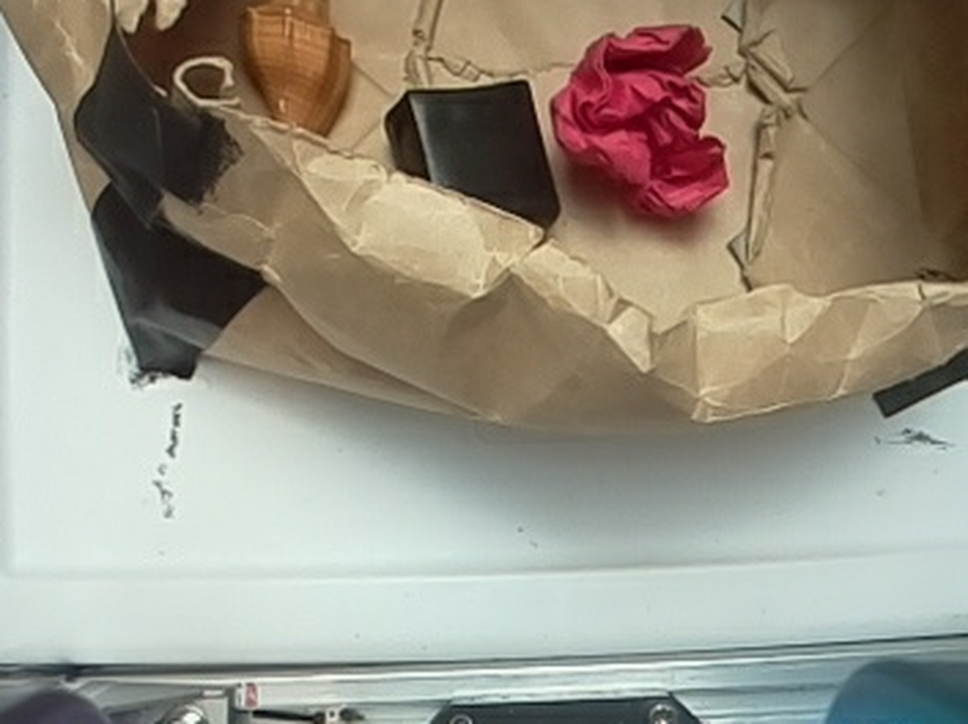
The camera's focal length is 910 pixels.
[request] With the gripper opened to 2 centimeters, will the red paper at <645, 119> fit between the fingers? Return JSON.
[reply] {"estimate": false}
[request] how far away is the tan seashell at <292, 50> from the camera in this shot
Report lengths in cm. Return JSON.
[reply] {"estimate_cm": 27.8}
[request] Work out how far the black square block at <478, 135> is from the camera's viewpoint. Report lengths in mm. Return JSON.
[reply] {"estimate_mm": 272}
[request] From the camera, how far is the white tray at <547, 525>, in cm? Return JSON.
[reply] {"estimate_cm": 28.4}
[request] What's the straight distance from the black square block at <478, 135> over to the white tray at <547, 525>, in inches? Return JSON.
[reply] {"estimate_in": 4.8}
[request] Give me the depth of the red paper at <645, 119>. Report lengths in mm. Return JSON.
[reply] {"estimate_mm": 263}
